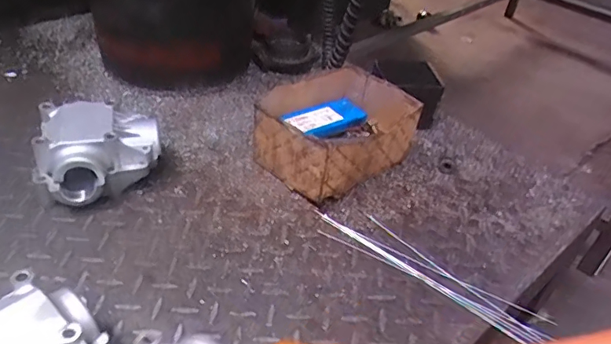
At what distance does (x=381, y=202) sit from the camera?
69.1 centimetres

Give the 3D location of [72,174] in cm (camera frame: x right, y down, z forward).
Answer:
(-28.4, 0.3, 61.3)

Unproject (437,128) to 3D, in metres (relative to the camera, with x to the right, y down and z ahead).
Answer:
(0.225, -0.074, 0.854)

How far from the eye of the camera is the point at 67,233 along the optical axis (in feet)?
1.969

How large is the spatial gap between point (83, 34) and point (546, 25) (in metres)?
1.422

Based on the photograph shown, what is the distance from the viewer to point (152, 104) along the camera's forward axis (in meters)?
0.831

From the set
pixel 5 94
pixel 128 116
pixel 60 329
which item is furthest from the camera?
pixel 5 94

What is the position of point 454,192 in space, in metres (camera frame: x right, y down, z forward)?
(0.215, 0.030, 0.727)

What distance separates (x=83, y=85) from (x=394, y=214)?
57.5 cm

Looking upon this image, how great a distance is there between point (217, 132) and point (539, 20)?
1384 millimetres

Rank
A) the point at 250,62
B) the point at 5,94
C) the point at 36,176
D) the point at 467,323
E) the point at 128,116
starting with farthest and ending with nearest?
1. the point at 250,62
2. the point at 5,94
3. the point at 128,116
4. the point at 36,176
5. the point at 467,323

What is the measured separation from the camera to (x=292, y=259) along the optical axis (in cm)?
59.9

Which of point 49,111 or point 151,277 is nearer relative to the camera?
point 151,277

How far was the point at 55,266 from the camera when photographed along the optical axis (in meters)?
0.564

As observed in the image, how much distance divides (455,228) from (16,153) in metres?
0.614

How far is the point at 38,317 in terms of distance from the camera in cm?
42.1

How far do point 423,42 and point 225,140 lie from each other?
109.6cm

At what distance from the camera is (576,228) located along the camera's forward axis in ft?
2.277

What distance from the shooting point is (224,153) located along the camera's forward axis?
2.434ft

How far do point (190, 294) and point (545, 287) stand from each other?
2.241ft

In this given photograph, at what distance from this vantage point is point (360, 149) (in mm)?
627

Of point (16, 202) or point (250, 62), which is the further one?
point (250, 62)

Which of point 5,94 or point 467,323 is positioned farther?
point 5,94
